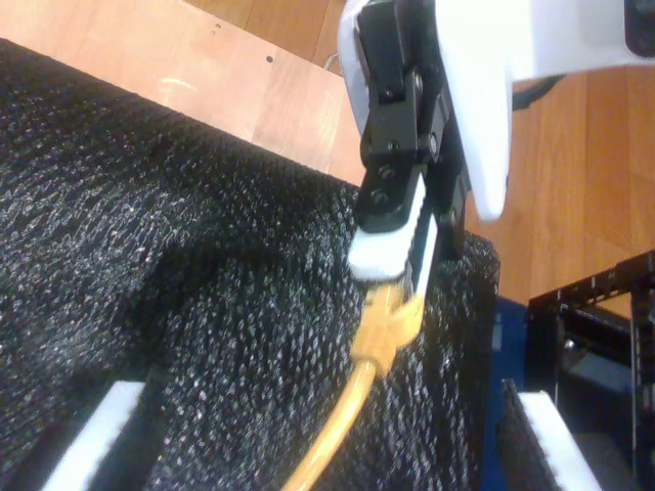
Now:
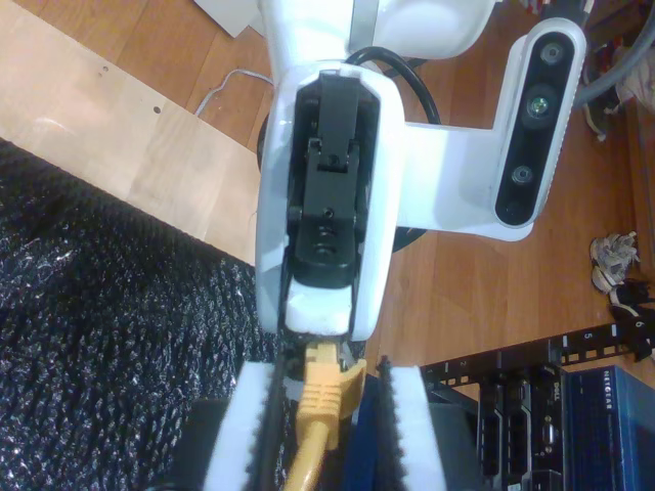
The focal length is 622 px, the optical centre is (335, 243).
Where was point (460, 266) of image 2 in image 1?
[612, 204]
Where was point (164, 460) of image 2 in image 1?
[305, 374]
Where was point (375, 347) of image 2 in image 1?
[523, 296]
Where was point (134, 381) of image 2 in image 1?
[271, 303]
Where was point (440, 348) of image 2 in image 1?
hidden
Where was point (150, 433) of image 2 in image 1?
[291, 352]
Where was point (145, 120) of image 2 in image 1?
[260, 70]
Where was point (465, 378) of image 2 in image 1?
[614, 292]
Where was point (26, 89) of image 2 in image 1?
[149, 54]
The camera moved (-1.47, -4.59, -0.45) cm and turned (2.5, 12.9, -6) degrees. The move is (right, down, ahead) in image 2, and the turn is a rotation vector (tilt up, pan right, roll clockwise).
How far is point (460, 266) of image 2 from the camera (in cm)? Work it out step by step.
Match in image 1: (612, 204)
Lens distortion: small
With the camera's turn undone = (612, 204) rotated by (-2.5, -12.9, 6) degrees = (458, 253)
Shift in y = 253 - 266 = -13 px
Pixels from centre = 253 - 243 = 10 px
Depth = (focal length * move down - pixels from centre * move ahead) / shift = (622 * (-4.59) - 10 * (-0.45)) / (-13) = (-2854.98 - (-4.5)) / (-13) = -2850.48 / (-13) = 219.3 cm
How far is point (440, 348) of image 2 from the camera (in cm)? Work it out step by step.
Match in image 1: hidden, so can't triangulate
Estimated depth: about 201.9 cm
